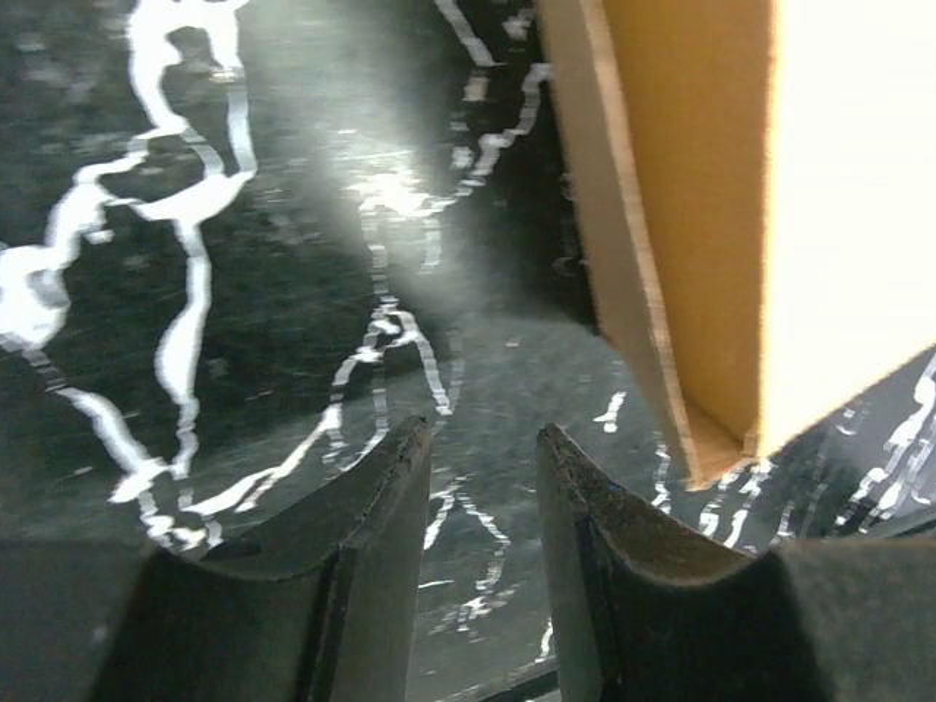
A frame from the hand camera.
(1) If the jaws kept going straight ahead, would they pass within 5cm of the box located at <844, 157>? Yes or no?
Solution: no
(2) How far forward of the tool tip is the box located at <844, 157>, along the tool axis? (Unit: cm)
Solution: 1.1cm
